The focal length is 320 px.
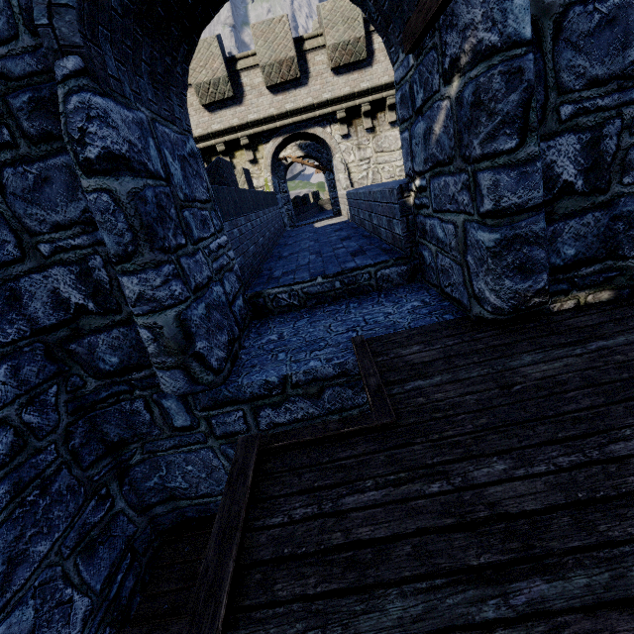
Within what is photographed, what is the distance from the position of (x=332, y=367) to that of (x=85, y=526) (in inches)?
117

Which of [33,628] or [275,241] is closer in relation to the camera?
[33,628]

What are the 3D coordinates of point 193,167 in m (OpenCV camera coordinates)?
(-1.58, -1.91, 4.06)

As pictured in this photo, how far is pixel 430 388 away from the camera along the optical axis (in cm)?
257

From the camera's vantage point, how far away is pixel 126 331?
3.20 meters

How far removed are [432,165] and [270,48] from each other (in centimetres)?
1129

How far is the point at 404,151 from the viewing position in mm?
4387

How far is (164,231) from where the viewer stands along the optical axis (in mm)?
2896

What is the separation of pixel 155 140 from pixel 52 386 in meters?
2.65

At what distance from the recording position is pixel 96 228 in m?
2.84

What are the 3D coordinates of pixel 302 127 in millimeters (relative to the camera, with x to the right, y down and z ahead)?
(-584, -7714, 12891)

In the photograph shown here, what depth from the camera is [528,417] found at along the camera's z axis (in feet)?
6.81

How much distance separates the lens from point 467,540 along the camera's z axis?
1500mm

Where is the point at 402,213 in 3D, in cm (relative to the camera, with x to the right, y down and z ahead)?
(126, -153, 468)

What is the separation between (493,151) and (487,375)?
1.78 m

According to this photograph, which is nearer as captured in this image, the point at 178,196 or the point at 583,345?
the point at 583,345

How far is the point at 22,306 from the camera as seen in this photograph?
2.97 metres

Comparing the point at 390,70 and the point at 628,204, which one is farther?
the point at 390,70

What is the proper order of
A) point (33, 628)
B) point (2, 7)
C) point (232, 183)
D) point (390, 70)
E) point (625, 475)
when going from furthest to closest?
point (390, 70)
point (232, 183)
point (33, 628)
point (2, 7)
point (625, 475)

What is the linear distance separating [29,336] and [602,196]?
17.9 feet

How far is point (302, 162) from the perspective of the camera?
19.8 meters

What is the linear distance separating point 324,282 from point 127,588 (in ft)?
14.7

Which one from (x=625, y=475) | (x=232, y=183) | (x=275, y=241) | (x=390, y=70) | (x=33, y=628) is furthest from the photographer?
(x=390, y=70)
